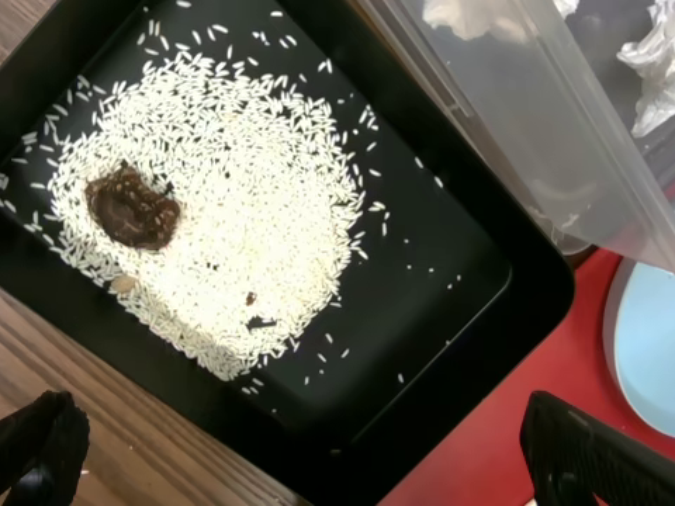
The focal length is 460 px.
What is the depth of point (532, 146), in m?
0.231
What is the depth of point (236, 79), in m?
0.223
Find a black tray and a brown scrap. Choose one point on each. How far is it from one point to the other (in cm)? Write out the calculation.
Black tray: at (339, 433), depth ≈ 28.2 cm
Brown scrap: at (137, 212), depth ≈ 20.9 cm
Offset across the image ≈ 16.3 cm
Depth offset = 28.2 − 20.9 = 7.3 cm
Total distance = √(offset across the image² + depth offset²) = √(16.3² + 7.3²) = 17.9 cm
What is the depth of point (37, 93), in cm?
19.8
